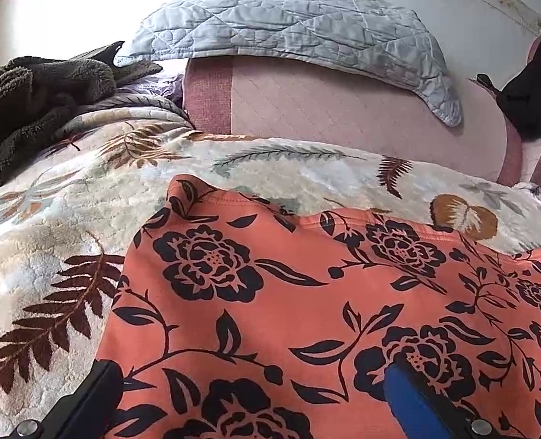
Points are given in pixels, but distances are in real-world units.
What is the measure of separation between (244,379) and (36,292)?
0.175 meters

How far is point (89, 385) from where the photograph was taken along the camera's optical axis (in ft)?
0.242

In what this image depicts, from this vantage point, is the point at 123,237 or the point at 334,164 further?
the point at 334,164

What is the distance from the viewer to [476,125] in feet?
1.826

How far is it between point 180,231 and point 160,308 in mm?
77

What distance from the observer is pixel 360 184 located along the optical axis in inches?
15.76

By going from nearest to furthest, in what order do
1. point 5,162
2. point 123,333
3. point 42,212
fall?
point 123,333 < point 42,212 < point 5,162

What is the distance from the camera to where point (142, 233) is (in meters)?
0.215

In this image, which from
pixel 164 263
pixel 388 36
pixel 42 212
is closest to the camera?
pixel 164 263

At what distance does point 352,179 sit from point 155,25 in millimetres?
419

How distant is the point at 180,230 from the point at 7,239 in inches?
6.74

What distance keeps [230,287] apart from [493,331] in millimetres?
192

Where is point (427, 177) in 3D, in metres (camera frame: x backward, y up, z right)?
(-0.488, 0.083, 0.272)

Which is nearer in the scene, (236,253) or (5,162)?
(236,253)

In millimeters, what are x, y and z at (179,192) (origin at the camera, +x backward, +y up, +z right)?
(-248, 24, -74)

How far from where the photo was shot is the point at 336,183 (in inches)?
15.71

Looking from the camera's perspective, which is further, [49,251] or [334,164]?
[334,164]

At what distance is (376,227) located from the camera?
27.5cm

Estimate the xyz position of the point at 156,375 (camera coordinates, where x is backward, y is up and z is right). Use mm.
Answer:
(-130, -75, -56)

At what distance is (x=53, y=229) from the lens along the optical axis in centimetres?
23.4

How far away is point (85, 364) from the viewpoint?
15.4 centimetres

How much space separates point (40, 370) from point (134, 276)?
0.302 feet

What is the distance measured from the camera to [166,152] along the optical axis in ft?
1.393
